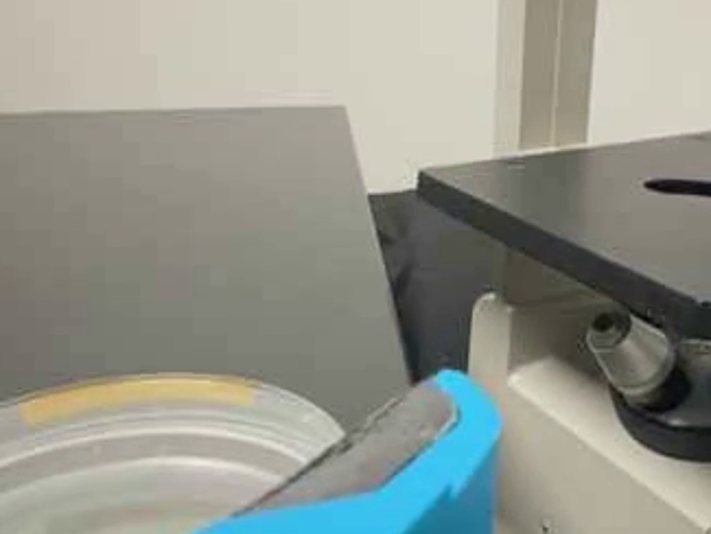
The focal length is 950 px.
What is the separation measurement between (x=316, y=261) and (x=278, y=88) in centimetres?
73.0

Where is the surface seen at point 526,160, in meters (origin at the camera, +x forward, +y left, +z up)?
(0.388, -0.070, 0.044)

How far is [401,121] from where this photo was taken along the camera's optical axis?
3.495 ft

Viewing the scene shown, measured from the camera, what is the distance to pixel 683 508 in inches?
12.18

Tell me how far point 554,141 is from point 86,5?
72.4cm

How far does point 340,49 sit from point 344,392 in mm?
829

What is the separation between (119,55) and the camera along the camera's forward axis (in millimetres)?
1045

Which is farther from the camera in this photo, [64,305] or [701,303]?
[64,305]

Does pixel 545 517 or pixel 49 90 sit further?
pixel 49 90

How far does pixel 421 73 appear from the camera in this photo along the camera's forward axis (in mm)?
1046

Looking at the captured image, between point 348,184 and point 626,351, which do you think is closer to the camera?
point 626,351

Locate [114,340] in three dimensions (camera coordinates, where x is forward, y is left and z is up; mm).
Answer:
(293, 71, -22)

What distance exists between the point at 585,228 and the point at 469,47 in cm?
77.0

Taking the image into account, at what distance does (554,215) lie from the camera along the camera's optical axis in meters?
0.317

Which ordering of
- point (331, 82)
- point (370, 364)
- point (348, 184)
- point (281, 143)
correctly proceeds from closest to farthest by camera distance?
point (370, 364), point (348, 184), point (281, 143), point (331, 82)

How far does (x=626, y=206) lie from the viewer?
12.75 inches

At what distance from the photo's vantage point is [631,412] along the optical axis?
0.339 meters

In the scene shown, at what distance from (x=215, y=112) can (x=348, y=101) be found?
0.442 m

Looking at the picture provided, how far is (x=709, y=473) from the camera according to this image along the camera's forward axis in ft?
1.043

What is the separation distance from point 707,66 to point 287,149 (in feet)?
1.834

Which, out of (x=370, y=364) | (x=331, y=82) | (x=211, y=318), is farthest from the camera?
(x=331, y=82)

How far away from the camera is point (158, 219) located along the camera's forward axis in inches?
16.13

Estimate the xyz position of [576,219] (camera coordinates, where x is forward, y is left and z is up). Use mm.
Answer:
(311, -73, 16)
